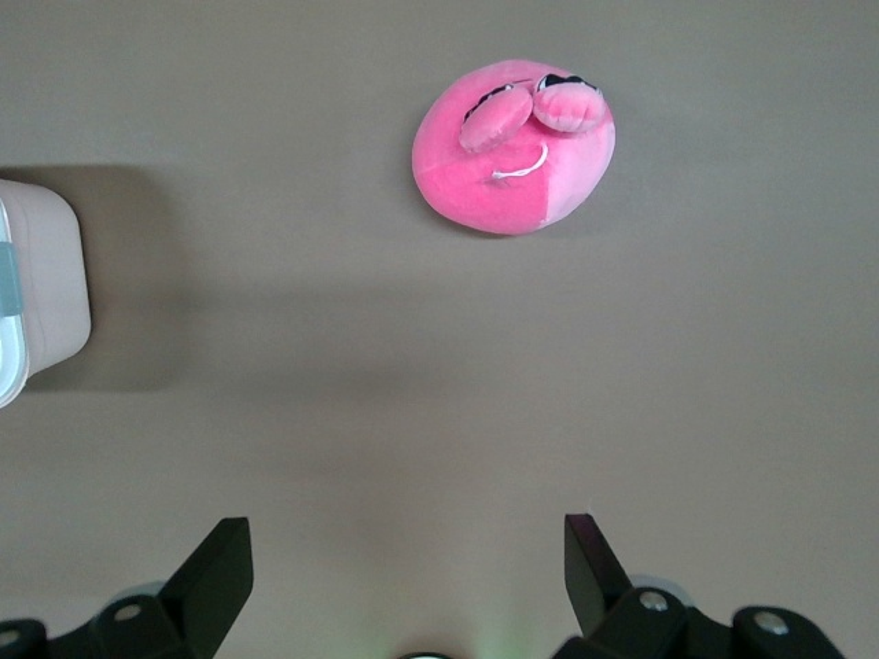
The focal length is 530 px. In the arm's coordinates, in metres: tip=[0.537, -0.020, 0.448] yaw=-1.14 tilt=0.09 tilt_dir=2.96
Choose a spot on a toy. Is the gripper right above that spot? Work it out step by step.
Toy: at (514, 144)
Where the gripper would land: (450, 308)
Offset right in the picture: about 0.058 m
Offset up in the picture: about 0.155 m
Picture right, in the arm's axes = (cos(yaw), sin(yaw)) = (cos(-1.14), sin(-1.14)) = (0.418, -0.909)
Picture up, in the arm's axes = (-sin(yaw), cos(yaw)) = (0.909, 0.418)
Move = offset right * picture right + offset up * picture up = 0.058 * (0.418, -0.909) + 0.155 * (0.909, 0.418) = (0.165, 0.012) m
New position = tip + move = (0.537, -0.020) + (0.165, 0.012) = (0.702, -0.008) m
Length of the move = sqrt(0.165^2 + 0.012^2) = 0.165 m
Lined up (within 0.02 m)? 0.165 >= 0.02, so no
